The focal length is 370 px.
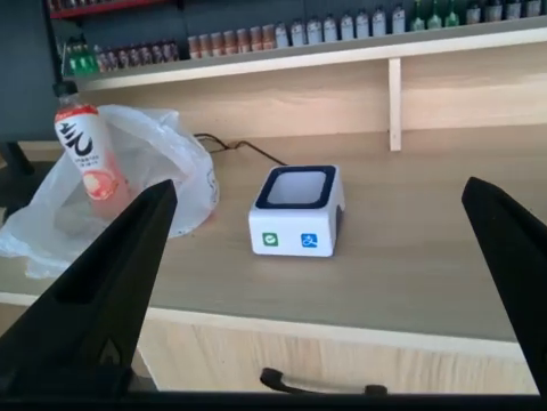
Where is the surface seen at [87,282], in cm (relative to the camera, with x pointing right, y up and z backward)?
(-4.0, -1.7, -8.3)

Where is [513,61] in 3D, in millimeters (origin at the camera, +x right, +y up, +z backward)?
(411, 248, -617)

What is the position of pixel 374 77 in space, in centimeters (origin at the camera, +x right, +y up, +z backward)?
(19.0, 24.2, -69.7)

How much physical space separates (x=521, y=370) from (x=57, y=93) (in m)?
0.648

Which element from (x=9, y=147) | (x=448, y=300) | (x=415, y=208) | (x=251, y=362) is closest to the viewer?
(x=448, y=300)

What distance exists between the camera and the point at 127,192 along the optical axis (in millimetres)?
625

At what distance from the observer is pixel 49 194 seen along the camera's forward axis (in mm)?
596

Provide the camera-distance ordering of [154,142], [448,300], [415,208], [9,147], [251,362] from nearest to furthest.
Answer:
[448,300] → [251,362] → [415,208] → [154,142] → [9,147]

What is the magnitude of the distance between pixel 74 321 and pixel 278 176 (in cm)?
43.0

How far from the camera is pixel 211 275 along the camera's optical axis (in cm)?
44.8

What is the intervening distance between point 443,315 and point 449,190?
0.238 metres

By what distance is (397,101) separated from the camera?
2.051ft

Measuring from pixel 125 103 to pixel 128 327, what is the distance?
909mm

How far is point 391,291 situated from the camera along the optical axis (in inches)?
14.57

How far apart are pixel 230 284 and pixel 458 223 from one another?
0.931 feet

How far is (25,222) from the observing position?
1.733 ft

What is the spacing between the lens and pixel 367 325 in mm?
340

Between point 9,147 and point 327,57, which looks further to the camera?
point 9,147

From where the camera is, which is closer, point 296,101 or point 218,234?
point 218,234

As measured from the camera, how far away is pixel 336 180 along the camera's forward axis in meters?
0.471

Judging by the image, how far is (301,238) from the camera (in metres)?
0.430

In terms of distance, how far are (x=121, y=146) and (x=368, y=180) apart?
0.457 m

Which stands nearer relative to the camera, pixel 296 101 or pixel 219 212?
pixel 219 212
